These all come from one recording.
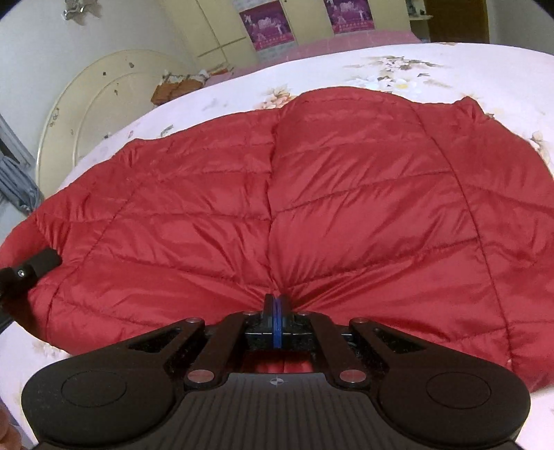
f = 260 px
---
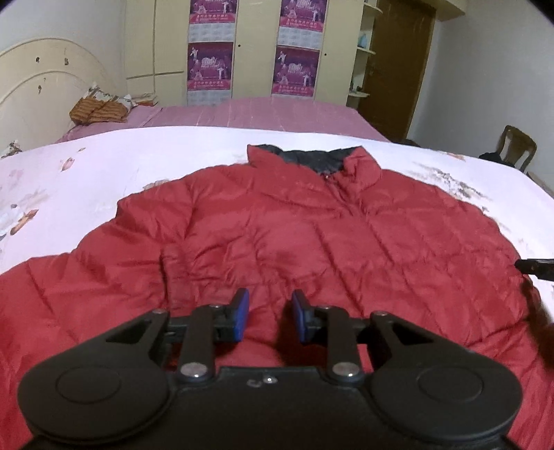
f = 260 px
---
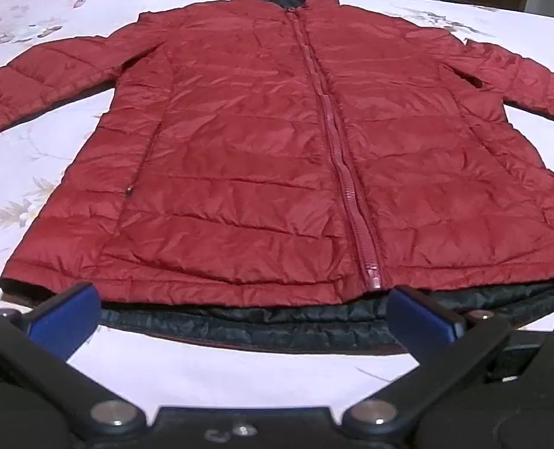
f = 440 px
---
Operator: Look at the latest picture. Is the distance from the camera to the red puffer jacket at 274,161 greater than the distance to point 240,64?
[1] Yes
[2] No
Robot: 2
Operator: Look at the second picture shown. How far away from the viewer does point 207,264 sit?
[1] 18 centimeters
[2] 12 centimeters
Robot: 1
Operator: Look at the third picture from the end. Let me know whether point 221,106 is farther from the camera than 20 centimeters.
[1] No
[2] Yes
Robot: 2
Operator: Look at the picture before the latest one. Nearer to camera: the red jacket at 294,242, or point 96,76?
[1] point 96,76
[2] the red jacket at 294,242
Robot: 2
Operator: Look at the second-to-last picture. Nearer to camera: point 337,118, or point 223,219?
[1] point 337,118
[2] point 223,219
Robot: 2
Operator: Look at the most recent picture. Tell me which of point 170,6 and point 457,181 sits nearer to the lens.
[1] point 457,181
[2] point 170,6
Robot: 1
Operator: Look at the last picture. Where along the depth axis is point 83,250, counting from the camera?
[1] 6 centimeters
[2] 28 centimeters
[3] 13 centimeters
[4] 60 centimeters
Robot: 2
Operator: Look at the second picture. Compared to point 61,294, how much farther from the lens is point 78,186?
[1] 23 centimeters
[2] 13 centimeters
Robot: 2
